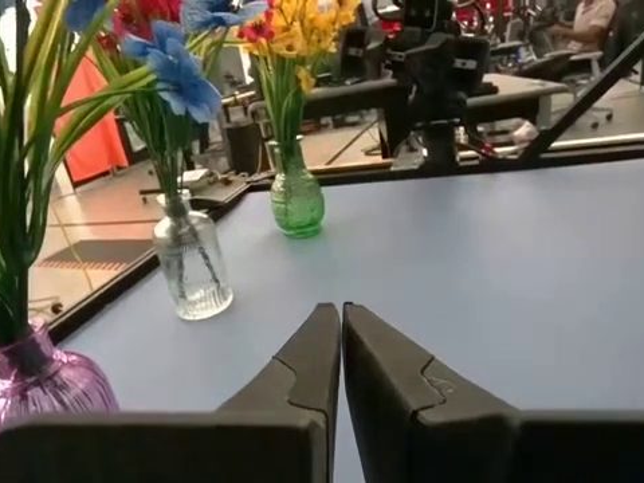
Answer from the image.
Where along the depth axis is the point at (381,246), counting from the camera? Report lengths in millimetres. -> Close to 540 mm.
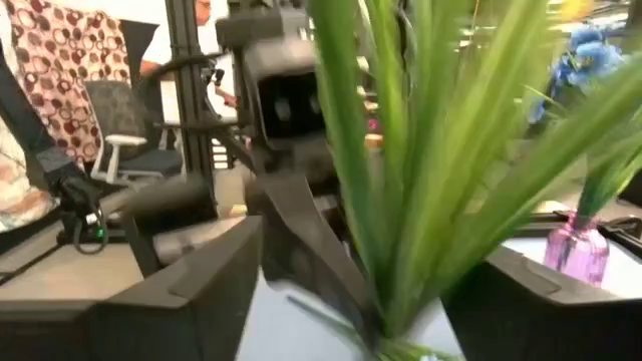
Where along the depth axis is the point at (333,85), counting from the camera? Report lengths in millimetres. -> Close to 92 mm.
